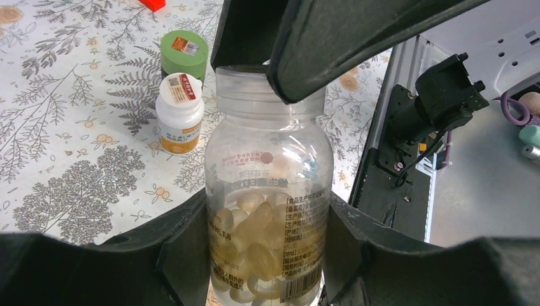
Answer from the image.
* **the white bottle located at <179, 102> - width:** 2 inches
* **viewer distance to the round bottle cap located at <184, 47>:** 11 inches
* **the white bottle located at <179, 102> depth estimate:** 10 inches
